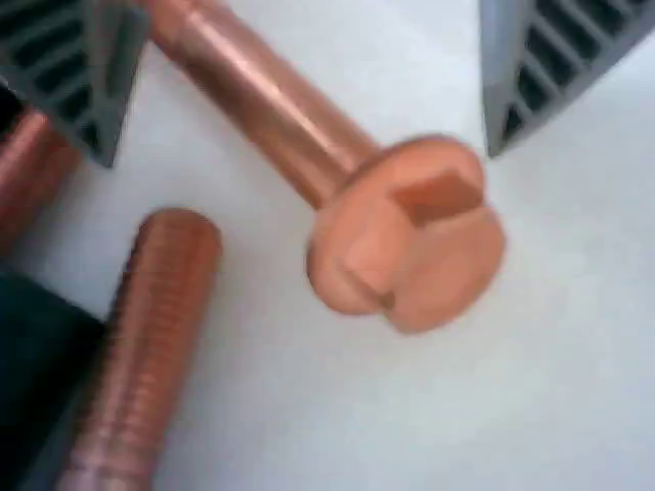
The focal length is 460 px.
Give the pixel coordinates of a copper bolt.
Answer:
[405,234]

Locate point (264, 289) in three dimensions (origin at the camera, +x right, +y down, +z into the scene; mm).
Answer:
(-19, 13, 138)

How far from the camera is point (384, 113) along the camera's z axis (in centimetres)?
13.0

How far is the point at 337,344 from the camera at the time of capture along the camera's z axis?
5.80 inches

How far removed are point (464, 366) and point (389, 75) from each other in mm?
97

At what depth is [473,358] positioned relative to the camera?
156 millimetres

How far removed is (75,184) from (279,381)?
3.24 inches

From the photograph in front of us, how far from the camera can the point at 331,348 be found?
14.8cm

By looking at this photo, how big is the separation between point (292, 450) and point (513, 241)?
3.86 inches

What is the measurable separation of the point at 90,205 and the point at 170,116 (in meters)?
0.03

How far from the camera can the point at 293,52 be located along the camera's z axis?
0.399 ft

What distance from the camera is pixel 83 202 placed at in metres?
0.12

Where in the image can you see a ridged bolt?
(144,338)

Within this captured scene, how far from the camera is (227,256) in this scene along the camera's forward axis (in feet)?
0.44

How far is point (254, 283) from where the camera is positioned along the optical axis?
0.14 m

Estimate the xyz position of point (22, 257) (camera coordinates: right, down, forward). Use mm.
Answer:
(-81, 3, 123)
